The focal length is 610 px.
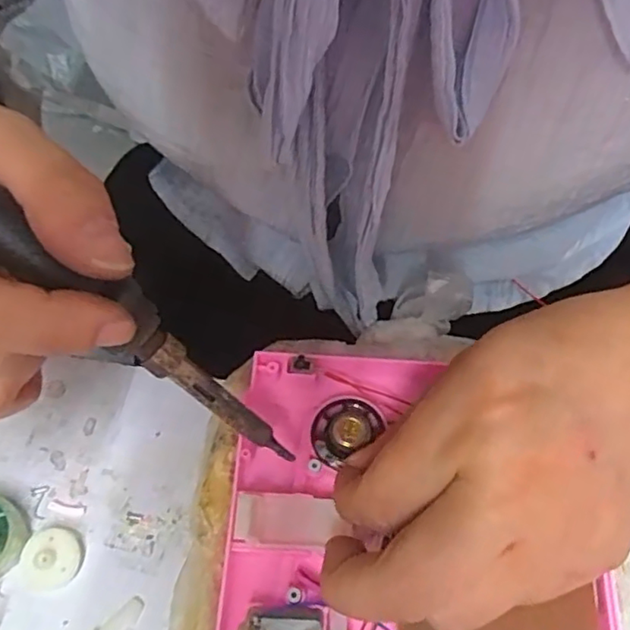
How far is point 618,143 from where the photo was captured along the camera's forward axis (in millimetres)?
227

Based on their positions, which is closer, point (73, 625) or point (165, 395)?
point (73, 625)

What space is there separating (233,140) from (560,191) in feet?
0.434

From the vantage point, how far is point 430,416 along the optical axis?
6.78 inches

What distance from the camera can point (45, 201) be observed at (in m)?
0.164

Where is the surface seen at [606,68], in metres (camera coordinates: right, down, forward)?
(0.097, -0.081, 0.201)

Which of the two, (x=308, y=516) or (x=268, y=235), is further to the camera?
(x=268, y=235)

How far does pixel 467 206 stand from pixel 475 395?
0.344 ft

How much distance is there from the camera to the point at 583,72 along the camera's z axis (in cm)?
20.1

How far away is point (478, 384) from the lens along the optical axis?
16.9 centimetres

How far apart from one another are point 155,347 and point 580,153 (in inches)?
6.71

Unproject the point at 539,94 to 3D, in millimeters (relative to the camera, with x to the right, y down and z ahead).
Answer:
(77, -75, 208)

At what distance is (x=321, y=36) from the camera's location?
0.184 meters

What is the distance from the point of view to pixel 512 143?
223 mm

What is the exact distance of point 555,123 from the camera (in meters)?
0.216

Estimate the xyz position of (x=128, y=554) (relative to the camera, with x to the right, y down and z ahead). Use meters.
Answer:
(-0.075, 0.098, 0.247)

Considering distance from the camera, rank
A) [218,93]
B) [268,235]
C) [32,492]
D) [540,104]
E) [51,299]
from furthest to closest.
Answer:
[268,235] > [32,492] > [218,93] > [540,104] > [51,299]

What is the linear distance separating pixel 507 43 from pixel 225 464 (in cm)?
17.3

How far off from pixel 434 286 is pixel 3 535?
197 mm

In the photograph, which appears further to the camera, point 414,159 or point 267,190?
point 267,190

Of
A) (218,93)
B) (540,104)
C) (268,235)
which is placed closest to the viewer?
(540,104)

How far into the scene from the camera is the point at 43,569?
240mm

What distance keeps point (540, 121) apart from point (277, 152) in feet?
0.307
